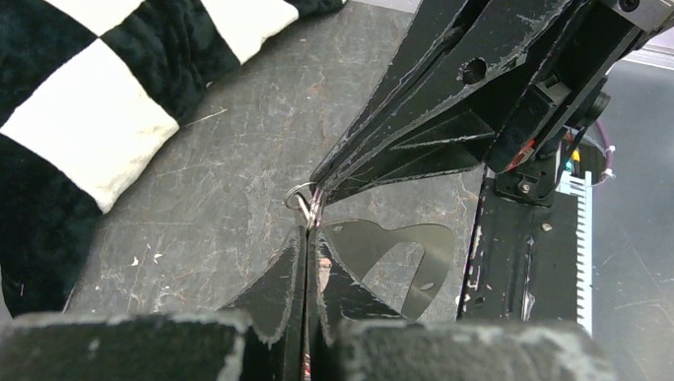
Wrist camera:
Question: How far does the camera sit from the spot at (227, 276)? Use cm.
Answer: 46

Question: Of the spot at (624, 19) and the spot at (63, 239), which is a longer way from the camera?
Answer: spot at (63, 239)

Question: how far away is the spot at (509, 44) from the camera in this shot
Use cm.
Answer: 14

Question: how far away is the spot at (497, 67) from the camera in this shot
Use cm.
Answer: 14

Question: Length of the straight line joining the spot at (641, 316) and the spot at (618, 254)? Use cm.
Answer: 7

